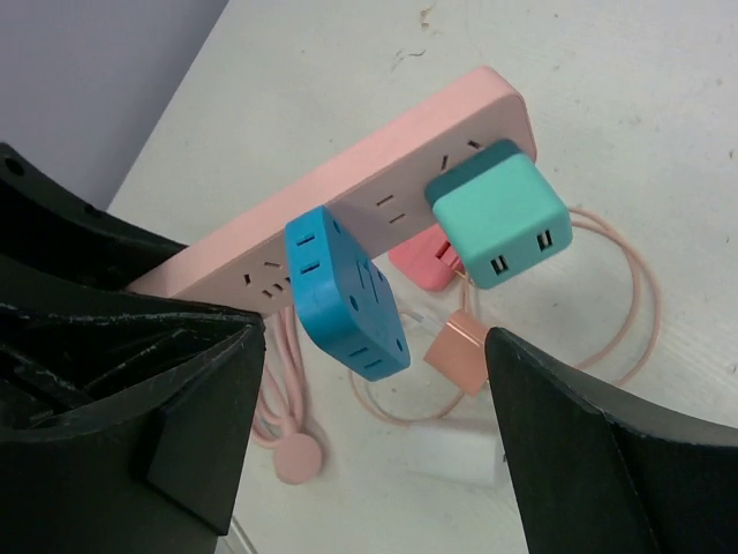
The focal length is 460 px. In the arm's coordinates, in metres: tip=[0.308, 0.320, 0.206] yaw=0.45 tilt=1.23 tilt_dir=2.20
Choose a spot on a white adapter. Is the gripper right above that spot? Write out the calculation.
White adapter: at (450, 450)
Spot straight below the gripper: (373, 338)
Gap right in the picture ≈ -0.024 m (measured in the arm's xy plane; from this camera angle, the point appears right of the landing spot)
Gap up in the picture ≈ -0.041 m
Picture right, in the arm's axes = (cos(yaw), sin(yaw)) = (cos(0.45), sin(0.45)) = (0.900, 0.435)
Picture up, in the arm's axes = (-sin(yaw), cos(yaw)) = (-0.435, 0.900)
Move = gap right × picture right + gap up × picture up = -0.024 × (0.900, 0.435) + (-0.041) × (-0.435, 0.900) = (-0.004, -0.047) m
Goal = tip + move = (0.308, 0.320) + (-0.004, -0.047) = (0.304, 0.273) m
Distance to move = √((-0.004)² + (-0.047)²) = 0.047 m
Lined up (within 0.02 m)? 0.047 ≥ 0.02, so no
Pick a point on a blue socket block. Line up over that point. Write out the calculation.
Blue socket block: at (344, 300)
Spot straight below the gripper: (373, 338)
Gap right in the picture ≈ -0.004 m
Gap up in the picture ≈ 0.011 m
Picture right, in the arm's axes = (cos(yaw), sin(yaw)) = (cos(0.45), sin(0.45)) = (0.900, 0.435)
Picture up, in the arm's axes = (-sin(yaw), cos(yaw)) = (-0.435, 0.900)
Move = gap right × picture right + gap up × picture up = -0.004 × (0.900, 0.435) + 0.011 × (-0.435, 0.900) = (-0.008, 0.008) m
Goal = tip + move = (0.308, 0.320) + (-0.008, 0.008) = (0.300, 0.328) m
Distance to move = √((-0.008)² + 0.008²) = 0.011 m
Lined up already (within 0.02 m)? 0.011 < 0.02, so yes
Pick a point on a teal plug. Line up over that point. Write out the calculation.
Teal plug: at (498, 210)
Spot straight below the gripper: (373, 338)
Gap right in the picture ≈ 0.041 m
Gap up in the picture ≈ 0.045 m
Picture right, in the arm's axes = (cos(yaw), sin(yaw)) = (cos(0.45), sin(0.45)) = (0.900, 0.435)
Picture up, in the arm's axes = (-sin(yaw), cos(yaw)) = (-0.435, 0.900)
Move = gap right × picture right + gap up × picture up = 0.041 × (0.900, 0.435) + 0.045 × (-0.435, 0.900) = (0.017, 0.058) m
Goal = tip + move = (0.308, 0.320) + (0.017, 0.058) = (0.325, 0.378) m
Distance to move = √(0.017² + 0.058²) = 0.060 m
Lined up already (within 0.02 m)? 0.060 ≥ 0.02, so no
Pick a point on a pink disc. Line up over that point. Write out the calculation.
Pink disc: at (298, 455)
Spot straight below the gripper: (373, 338)
Gap right in the picture ≈ -0.172 m
Gap up in the picture ≈ -0.049 m
Picture right, in the arm's axes = (cos(yaw), sin(yaw)) = (cos(0.45), sin(0.45)) = (0.900, 0.435)
Picture up, in the arm's axes = (-sin(yaw), cos(yaw)) = (-0.435, 0.900)
Move = gap right × picture right + gap up × picture up = -0.172 × (0.900, 0.435) + (-0.049) × (-0.435, 0.900) = (-0.133, -0.119) m
Goal = tip + move = (0.308, 0.320) + (-0.133, -0.119) = (0.175, 0.201) m
Distance to move = √((-0.133)² + (-0.119)²) = 0.178 m
Lined up already (within 0.02 m)? 0.178 ≥ 0.02, so no
